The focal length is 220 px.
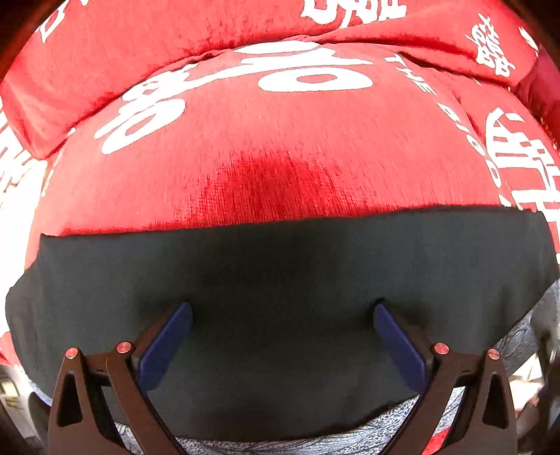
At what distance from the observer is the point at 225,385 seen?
0.098m

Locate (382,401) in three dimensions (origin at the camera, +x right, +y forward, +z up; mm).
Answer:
(60, 90, -96)

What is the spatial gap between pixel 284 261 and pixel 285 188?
0.048 meters

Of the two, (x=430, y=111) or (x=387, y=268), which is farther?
(x=430, y=111)

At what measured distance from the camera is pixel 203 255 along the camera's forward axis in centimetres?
11.5

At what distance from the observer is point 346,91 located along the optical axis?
168 mm

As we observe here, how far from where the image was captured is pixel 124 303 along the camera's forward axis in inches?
4.30

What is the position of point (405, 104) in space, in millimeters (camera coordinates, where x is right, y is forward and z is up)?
(129, 164, 138)

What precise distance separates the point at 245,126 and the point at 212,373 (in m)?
0.175

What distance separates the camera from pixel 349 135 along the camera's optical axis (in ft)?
0.484

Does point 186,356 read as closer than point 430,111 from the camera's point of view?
Yes

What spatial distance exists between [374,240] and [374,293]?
0.098 feet

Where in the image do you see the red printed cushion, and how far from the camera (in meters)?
(280,147), 0.146 meters

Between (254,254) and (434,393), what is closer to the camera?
(434,393)

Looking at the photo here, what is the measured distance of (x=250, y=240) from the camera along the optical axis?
4.60 inches

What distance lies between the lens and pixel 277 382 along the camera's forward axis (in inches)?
3.88

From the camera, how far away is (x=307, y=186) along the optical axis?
5.26 inches

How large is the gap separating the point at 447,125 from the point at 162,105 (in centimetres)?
31.8
